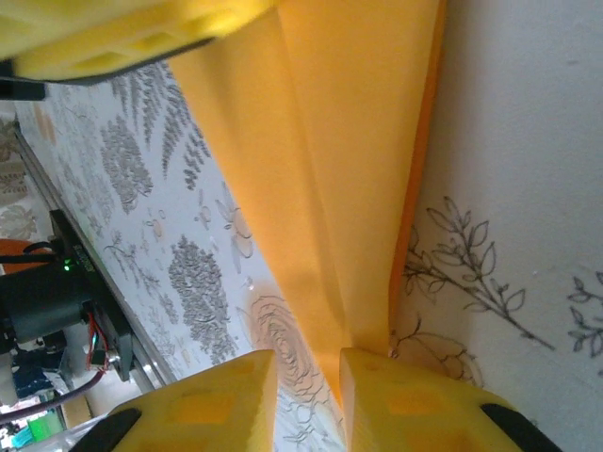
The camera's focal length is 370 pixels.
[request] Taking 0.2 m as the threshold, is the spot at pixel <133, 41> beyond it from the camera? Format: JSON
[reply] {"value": false}
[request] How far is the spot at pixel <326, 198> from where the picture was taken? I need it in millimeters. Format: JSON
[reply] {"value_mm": 81}
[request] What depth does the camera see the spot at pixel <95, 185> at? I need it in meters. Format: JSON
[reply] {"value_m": 0.257}
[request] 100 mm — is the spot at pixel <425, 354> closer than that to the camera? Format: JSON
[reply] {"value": true}
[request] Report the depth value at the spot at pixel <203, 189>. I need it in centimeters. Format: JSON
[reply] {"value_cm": 13.8}
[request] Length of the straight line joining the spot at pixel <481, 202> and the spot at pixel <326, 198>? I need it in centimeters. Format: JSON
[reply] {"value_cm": 3.1}
